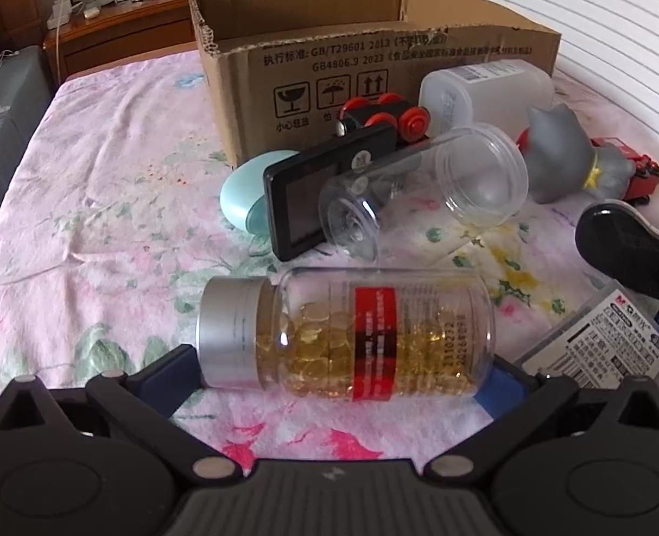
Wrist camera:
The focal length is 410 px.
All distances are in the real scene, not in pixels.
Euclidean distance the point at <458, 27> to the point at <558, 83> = 21 cm
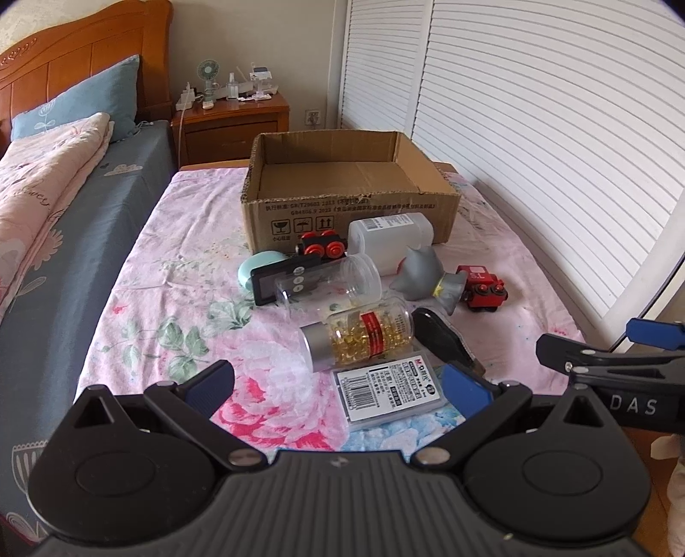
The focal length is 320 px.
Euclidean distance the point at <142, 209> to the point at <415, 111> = 82 cm
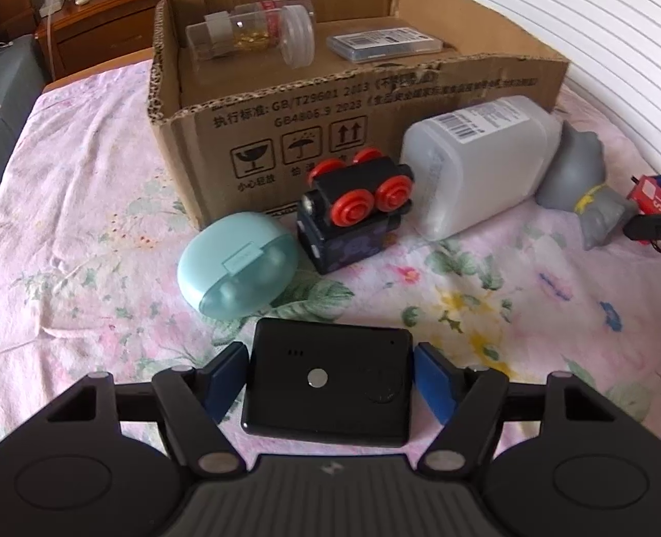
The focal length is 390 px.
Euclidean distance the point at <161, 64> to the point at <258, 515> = 20 cm
